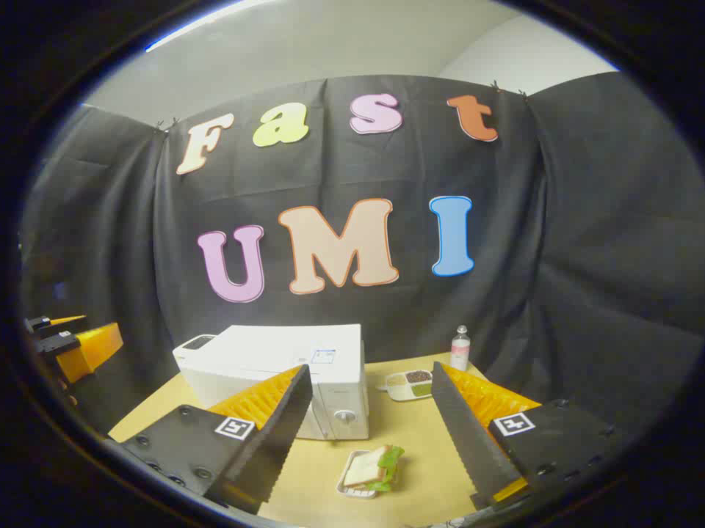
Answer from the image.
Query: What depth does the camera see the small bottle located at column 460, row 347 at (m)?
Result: around 0.633 metres
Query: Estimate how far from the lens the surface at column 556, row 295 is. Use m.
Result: around 0.634 metres
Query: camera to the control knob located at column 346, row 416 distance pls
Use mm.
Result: around 376 millimetres
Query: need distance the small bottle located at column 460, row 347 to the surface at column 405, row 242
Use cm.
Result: around 42.5 centimetres
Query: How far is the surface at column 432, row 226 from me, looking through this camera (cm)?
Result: around 72.9 centimetres
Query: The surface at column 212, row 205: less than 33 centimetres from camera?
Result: nope
